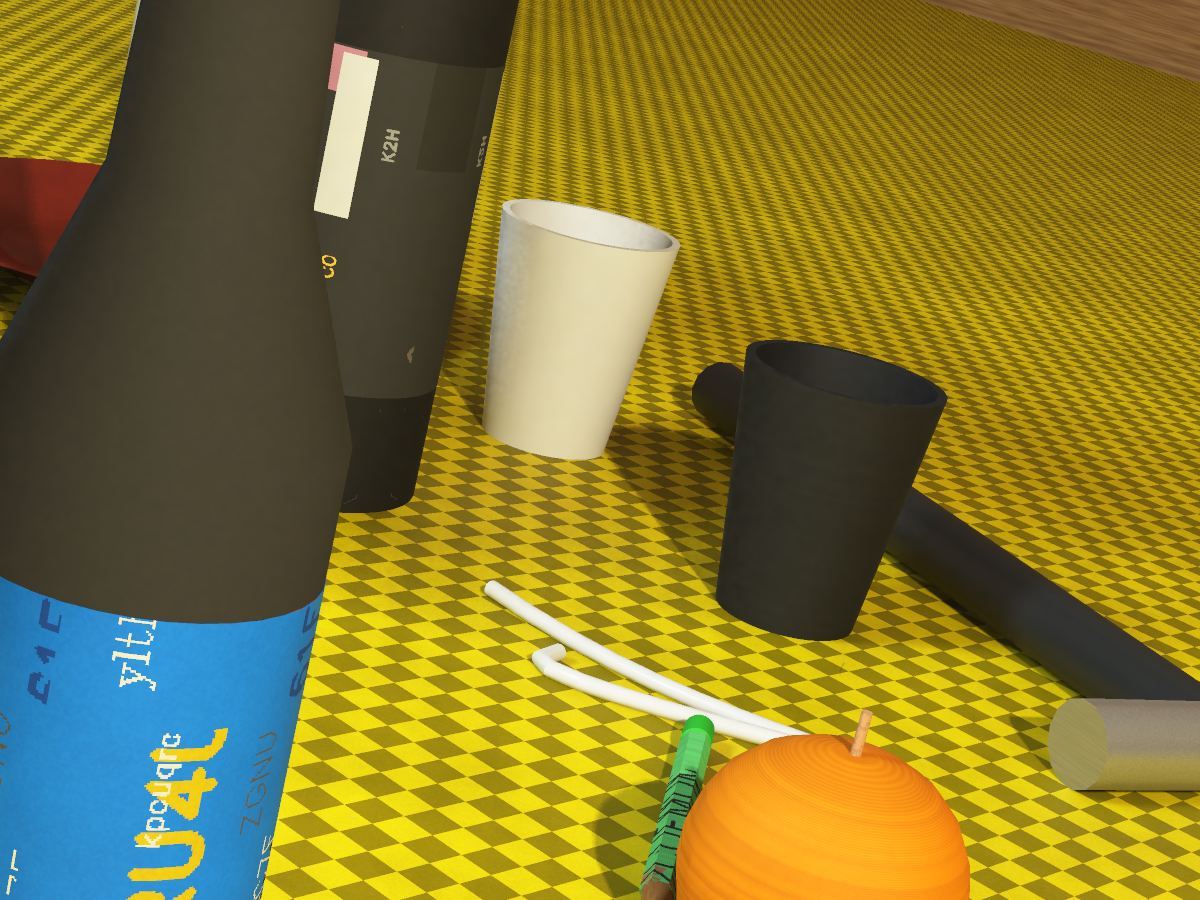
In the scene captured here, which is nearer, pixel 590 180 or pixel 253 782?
pixel 253 782

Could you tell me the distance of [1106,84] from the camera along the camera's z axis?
2.929 m

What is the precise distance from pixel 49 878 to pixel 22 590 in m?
0.046

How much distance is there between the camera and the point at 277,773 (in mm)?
388

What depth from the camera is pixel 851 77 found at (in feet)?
7.740

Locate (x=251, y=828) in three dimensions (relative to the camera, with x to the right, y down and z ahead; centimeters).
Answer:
(-5.6, 6.1, 38.5)

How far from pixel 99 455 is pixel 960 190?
1490 millimetres

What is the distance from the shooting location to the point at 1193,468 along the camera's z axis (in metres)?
1.103

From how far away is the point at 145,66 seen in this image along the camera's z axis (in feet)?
1.158

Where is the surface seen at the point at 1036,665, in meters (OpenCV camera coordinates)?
(0.145, 0.071, 0.787)

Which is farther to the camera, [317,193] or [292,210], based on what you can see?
[317,193]

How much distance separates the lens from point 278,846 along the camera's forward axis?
547 millimetres

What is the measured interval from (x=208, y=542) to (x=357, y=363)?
1.333 ft

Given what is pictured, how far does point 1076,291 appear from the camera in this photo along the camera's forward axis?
4.866 ft

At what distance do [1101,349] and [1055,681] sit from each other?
0.578 m

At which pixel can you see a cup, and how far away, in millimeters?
(568, 323), 868 millimeters

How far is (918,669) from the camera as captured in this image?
0.758m
